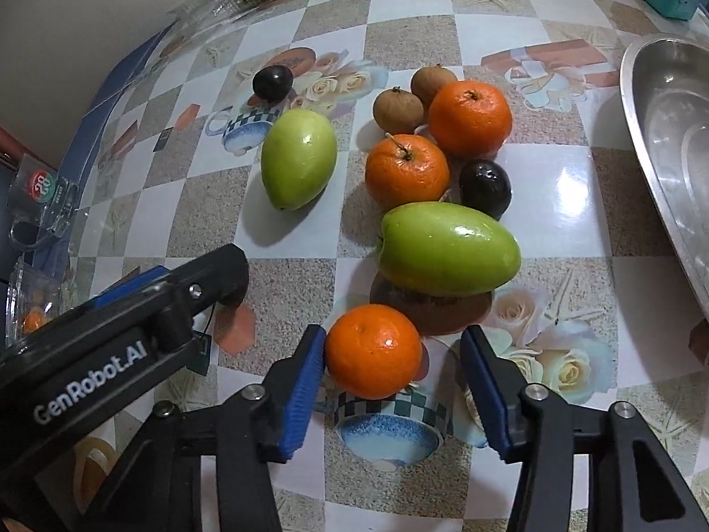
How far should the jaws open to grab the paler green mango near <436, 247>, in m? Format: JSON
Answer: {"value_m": 0.034}
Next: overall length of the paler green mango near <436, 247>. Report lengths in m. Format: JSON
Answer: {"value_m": 0.051}
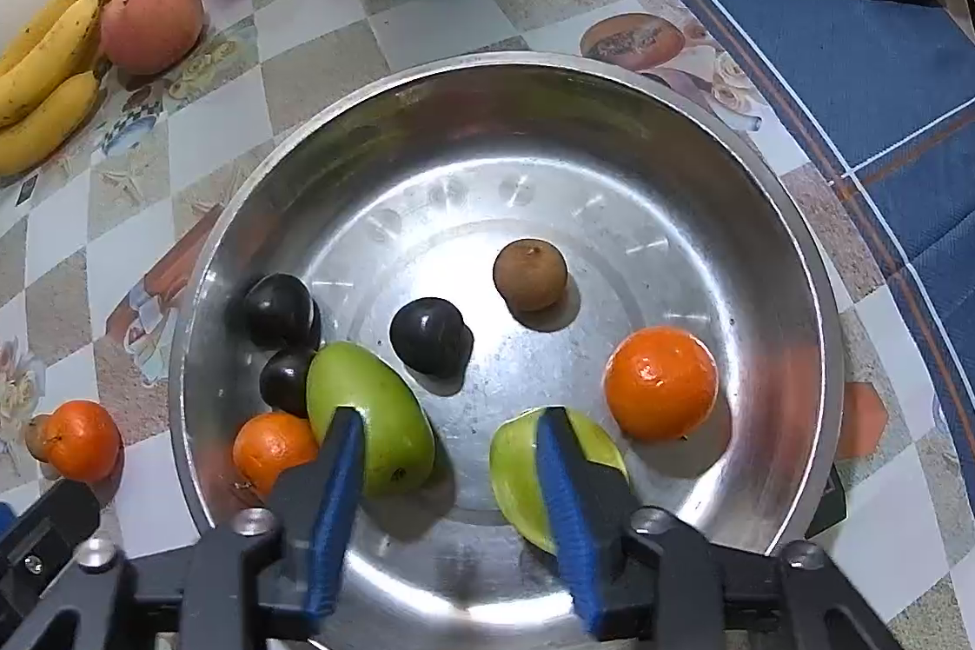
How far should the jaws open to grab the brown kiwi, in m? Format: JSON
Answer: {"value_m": 0.025}
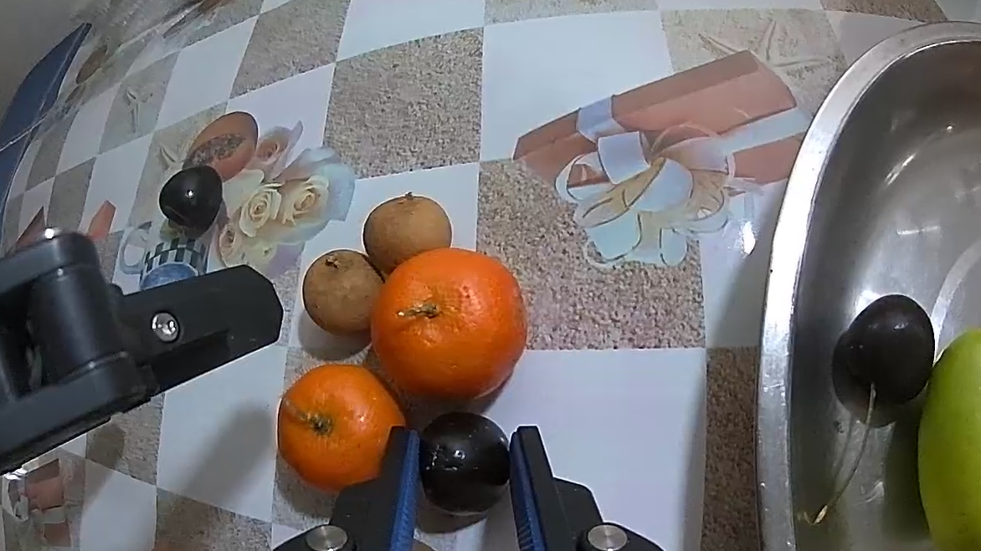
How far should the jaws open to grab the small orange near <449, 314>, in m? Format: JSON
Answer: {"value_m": 0.038}
